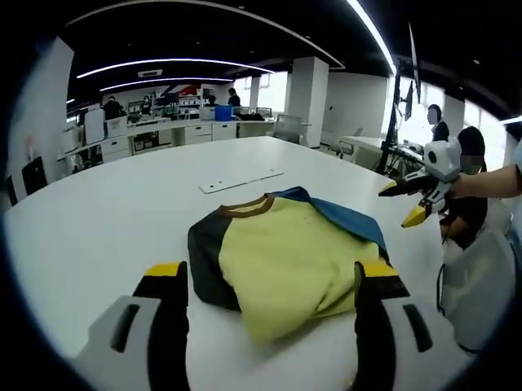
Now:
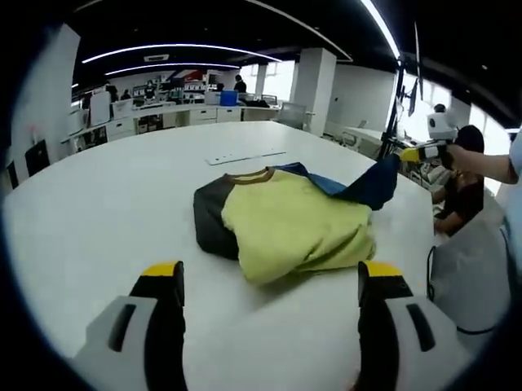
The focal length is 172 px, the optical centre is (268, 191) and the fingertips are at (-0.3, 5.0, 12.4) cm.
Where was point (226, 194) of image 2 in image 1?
[223, 231]
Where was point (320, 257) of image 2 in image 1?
[329, 306]
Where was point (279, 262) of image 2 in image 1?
[285, 315]
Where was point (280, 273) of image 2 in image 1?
[288, 328]
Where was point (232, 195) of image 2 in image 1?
[230, 232]
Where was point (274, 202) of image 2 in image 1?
[275, 238]
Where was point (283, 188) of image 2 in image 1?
[284, 219]
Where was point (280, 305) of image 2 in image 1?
[287, 356]
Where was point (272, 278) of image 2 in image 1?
[279, 333]
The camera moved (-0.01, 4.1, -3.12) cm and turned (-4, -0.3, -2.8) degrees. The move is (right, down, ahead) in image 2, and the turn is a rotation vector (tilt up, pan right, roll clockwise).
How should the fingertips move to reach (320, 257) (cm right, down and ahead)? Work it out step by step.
Same point in image 1: (329, 306)
Lens distortion: too large to triangulate
Depth by eye ≈ 20.5 cm
Right of the camera ≈ 6.7 cm
Down from the camera ≈ 8.7 cm
From the fingertips = (right, down, depth) - fingertips = (6.7, 8.7, 20.5) - (-0.3, 5.0, 12.4) = (7.0, 3.7, 8.1) cm
Between the fingers? no
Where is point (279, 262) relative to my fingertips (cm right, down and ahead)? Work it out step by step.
Same point in image 1: (285, 315)
Lens distortion: too large to triangulate
Depth by eye ≈ 16.7 cm
Right of the camera ≈ 1.1 cm
Down from the camera ≈ 7.4 cm
From the fingertips = (right, down, depth) - fingertips = (1.1, 7.4, 16.7) - (-0.3, 5.0, 12.4) = (1.4, 2.4, 4.3) cm
Between the fingers? no
